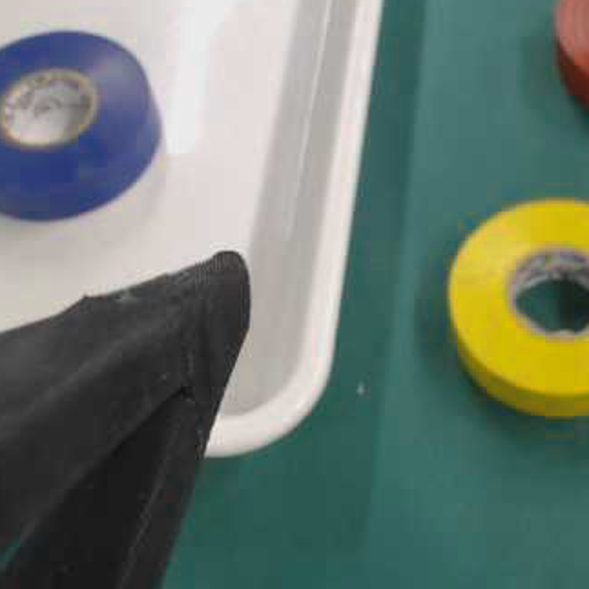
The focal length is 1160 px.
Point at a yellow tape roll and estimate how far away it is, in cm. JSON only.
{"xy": [544, 372], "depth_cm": 37.1}
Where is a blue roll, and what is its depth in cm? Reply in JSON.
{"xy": [50, 123], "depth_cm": 44.1}
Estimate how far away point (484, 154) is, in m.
0.44
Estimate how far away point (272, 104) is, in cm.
45.7
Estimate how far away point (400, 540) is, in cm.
36.1
